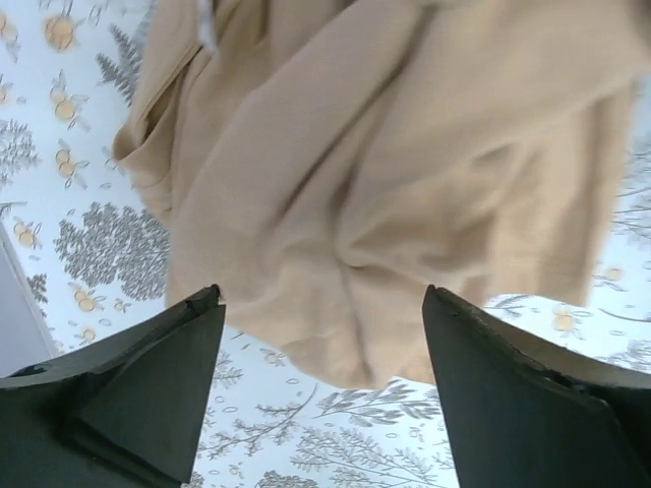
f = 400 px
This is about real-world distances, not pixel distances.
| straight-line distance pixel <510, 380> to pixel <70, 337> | 12.4 inches. |
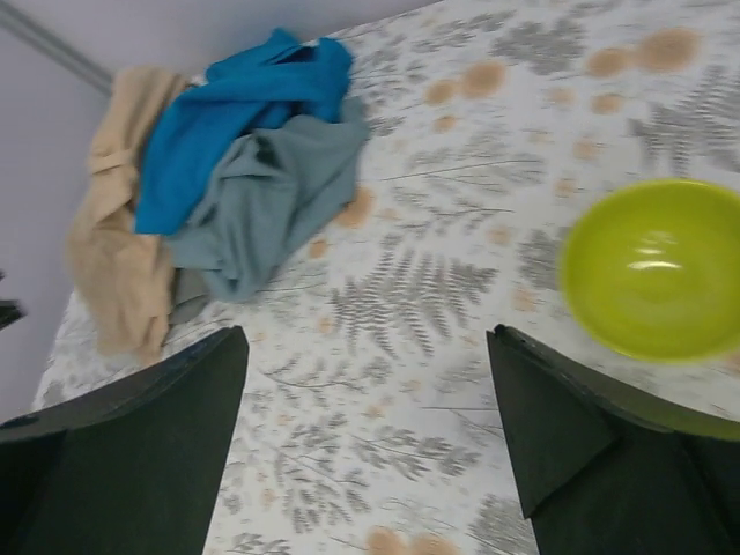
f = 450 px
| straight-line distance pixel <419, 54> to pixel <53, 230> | 23.8 inches. |
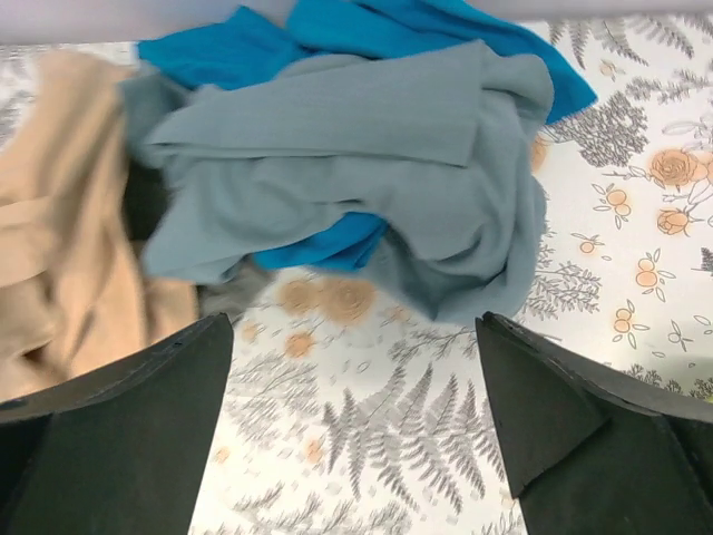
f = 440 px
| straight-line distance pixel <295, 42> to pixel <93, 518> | 14.7 inches. |
